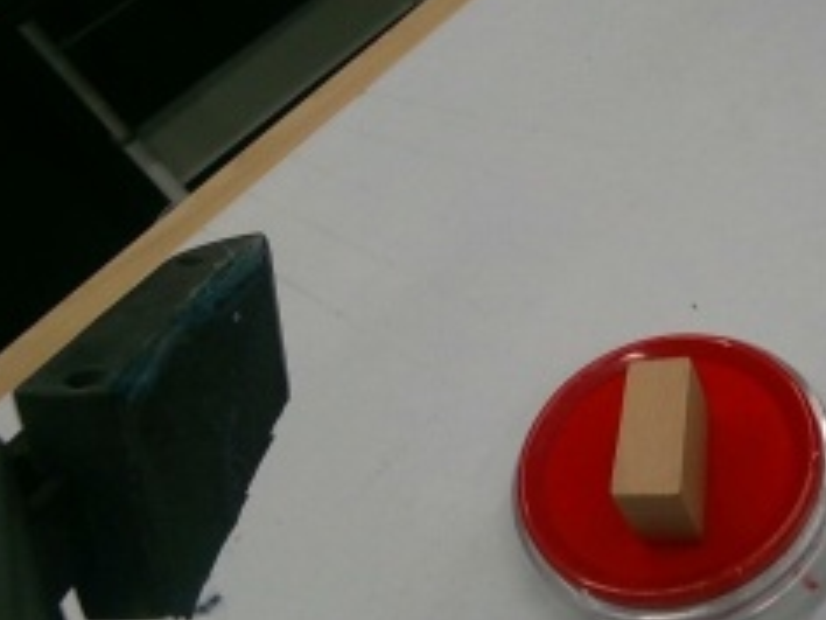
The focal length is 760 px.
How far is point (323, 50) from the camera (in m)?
1.84
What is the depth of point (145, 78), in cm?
173.0
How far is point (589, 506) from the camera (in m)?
0.18
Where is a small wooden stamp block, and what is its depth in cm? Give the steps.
Location: (659, 446)
Edges: (658, 359), (658, 537)
Apparent size = 537 - 359 = 178 px
Actual size: about 4.0 cm
Depth = focal length * actual size / apparent size = 760 * 4.0 / 178 = 17.1 cm
